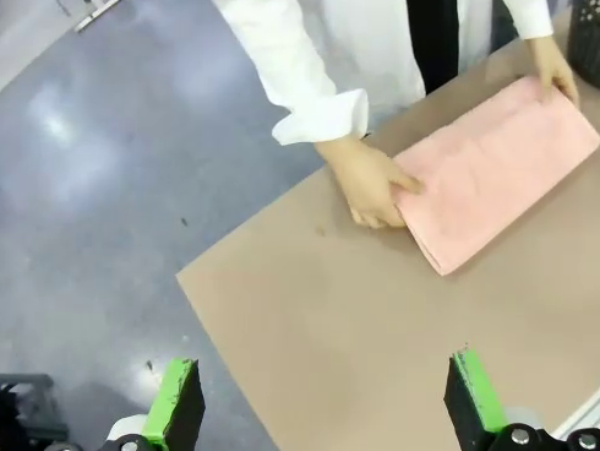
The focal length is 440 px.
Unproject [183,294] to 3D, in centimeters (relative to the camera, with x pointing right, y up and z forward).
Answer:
(-47.8, -27.8, 175.3)

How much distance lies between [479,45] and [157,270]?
1.511 metres

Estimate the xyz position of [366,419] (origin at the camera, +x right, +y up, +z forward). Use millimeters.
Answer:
(98, -293, 621)

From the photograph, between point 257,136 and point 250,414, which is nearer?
point 250,414

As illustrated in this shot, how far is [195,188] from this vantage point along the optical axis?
1.931 metres

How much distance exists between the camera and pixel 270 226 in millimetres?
779

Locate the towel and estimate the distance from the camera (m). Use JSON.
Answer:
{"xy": [498, 169], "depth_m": 0.680}

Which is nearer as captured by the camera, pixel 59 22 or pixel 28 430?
pixel 28 430

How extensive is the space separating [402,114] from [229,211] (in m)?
1.155

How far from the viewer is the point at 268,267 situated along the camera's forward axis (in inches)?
29.51

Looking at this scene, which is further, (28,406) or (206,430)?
(28,406)

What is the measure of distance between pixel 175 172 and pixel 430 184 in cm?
152.8

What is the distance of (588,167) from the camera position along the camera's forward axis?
68.7 cm

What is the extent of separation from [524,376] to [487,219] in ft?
0.835

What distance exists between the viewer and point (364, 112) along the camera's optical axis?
2.114 feet

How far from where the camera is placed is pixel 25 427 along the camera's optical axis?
4.505 feet

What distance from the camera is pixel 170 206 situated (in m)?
1.926

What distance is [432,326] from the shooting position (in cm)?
65.3
